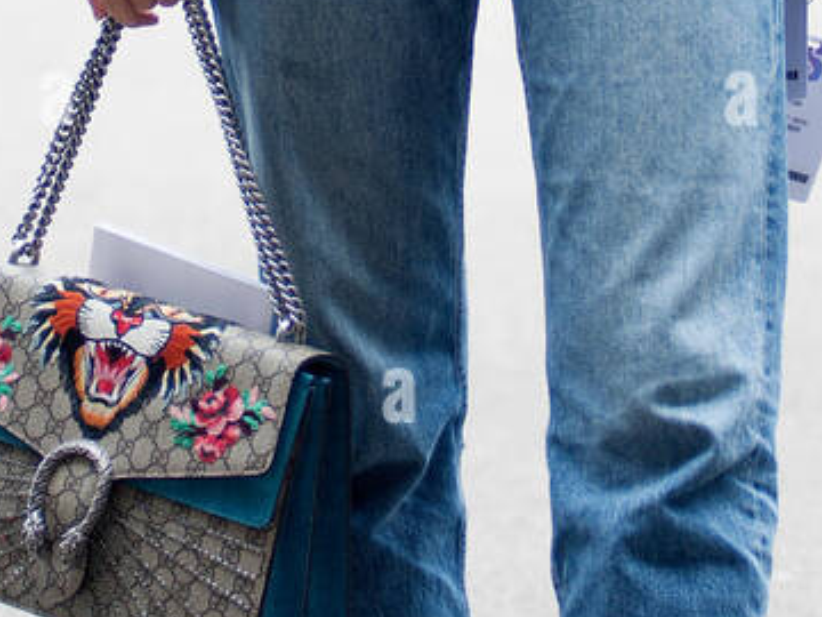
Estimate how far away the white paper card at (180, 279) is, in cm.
333.2
